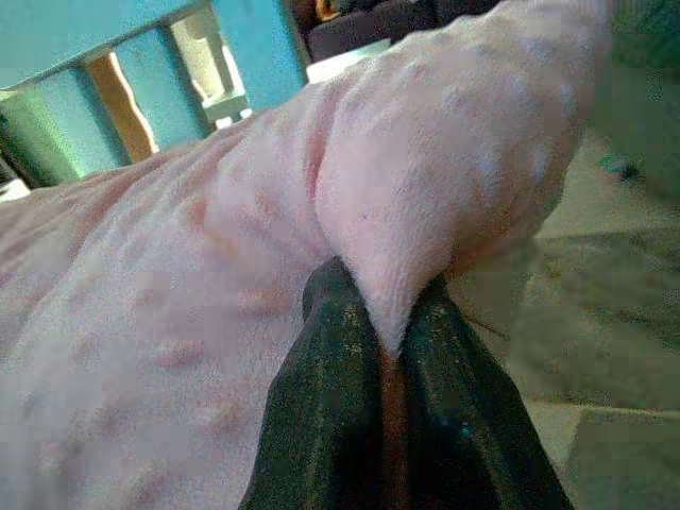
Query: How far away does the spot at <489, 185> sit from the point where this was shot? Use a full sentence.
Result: The spot at <489, 185> has a depth from the camera of 8.9 centimeters.
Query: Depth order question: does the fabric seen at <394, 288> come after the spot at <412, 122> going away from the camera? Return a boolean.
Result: False
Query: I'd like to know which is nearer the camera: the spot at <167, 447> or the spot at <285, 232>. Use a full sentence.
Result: Comparing the spot at <167, 447> and the spot at <285, 232>, the smaller distance from the camera belongs to the spot at <167, 447>.
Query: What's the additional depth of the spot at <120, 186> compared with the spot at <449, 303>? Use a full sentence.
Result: The depth of the spot at <120, 186> minus the depth of the spot at <449, 303> comes out to 10.5 centimeters.
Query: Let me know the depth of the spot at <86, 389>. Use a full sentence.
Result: The camera is separated from the spot at <86, 389> by 10.1 centimeters.
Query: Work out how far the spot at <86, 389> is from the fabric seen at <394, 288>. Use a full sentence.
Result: Taking depth into account, the spot at <86, 389> and the fabric seen at <394, 288> are 7.9 centimeters apart.
